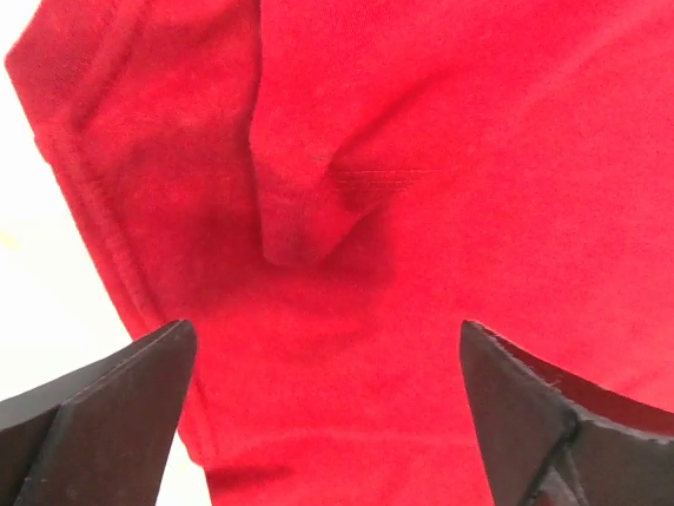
Of the two, the spot at (516, 224) and the spot at (48, 205), which is closest to the camera?
(1) the spot at (516, 224)
(2) the spot at (48, 205)
Answer: (2)
the spot at (464, 412) further than 12 cm from cam
(1) Yes
(2) No
Answer: (1)
the depth at the spot at (134, 111)?
(1) 30 cm
(2) 15 cm
Answer: (2)
Give the depth of the spot at (667, 176) relative to the camera.
(1) 37 cm
(2) 19 cm
(3) 10 cm
Answer: (2)
Find the distance between the spot at (555, 288) and the camera.
(1) 21 cm
(2) 36 cm
(3) 12 cm
(4) 7 cm
Answer: (1)
Depth of the spot at (673, 11) from the viewer?
(1) 36 cm
(2) 17 cm
Answer: (2)
